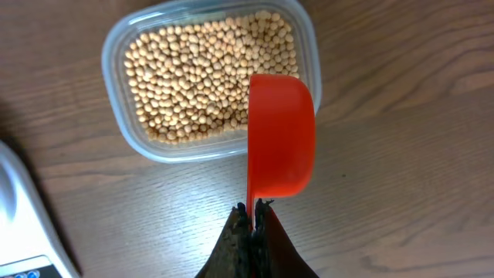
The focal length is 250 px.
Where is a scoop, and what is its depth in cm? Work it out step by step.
Pixel: (282, 122)
Edge pixels: (280, 196), (282, 75)
Size in the image = sqrt((282 - 280)**2 + (196 - 75)**2) = 121 px
Physical size ~ 5.5 cm
Depth = focal length * physical size / size in the image = 250 * 5.5 / 121 = 11.4 cm
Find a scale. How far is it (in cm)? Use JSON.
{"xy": [33, 255], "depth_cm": 26.4}
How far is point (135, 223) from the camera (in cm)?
28.7
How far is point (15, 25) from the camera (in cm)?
23.4
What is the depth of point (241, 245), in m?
0.070
